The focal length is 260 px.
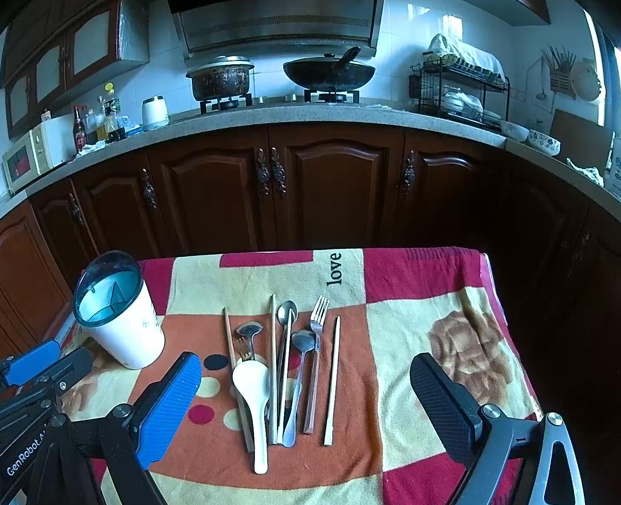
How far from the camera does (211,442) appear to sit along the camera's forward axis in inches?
8.82

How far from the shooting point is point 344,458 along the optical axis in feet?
0.70

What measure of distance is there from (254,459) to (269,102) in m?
1.29

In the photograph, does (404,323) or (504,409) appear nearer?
(504,409)

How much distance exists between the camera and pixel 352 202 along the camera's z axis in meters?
0.82

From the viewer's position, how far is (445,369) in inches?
11.74

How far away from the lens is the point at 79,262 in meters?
0.86

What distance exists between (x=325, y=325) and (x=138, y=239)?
2.753ft

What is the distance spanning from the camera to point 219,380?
0.30 metres

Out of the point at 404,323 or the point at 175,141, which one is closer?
the point at 404,323

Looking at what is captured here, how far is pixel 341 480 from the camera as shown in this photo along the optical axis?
0.624 feet

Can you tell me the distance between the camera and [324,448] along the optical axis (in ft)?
0.73

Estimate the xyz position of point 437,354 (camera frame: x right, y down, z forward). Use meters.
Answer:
(0.184, 0.141, 0.322)

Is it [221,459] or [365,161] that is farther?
[365,161]

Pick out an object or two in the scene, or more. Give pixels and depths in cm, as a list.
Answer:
- patterned cloth (435, 312): 38.7 cm
- white rice spoon (254, 399): 26.6 cm
- fork (318, 321): 38.1 cm
- stone counter (341, 113): 64.4 cm

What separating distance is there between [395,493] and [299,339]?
0.24m

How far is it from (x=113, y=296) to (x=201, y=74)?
2.601ft

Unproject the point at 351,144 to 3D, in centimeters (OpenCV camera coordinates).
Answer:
(12.1, -32.0, 71.3)
